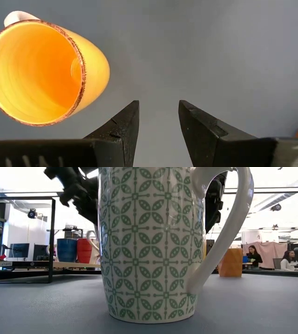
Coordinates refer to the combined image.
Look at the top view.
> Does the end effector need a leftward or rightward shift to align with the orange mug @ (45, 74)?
Left.
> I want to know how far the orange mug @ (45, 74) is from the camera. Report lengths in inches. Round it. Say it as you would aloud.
Seven inches.
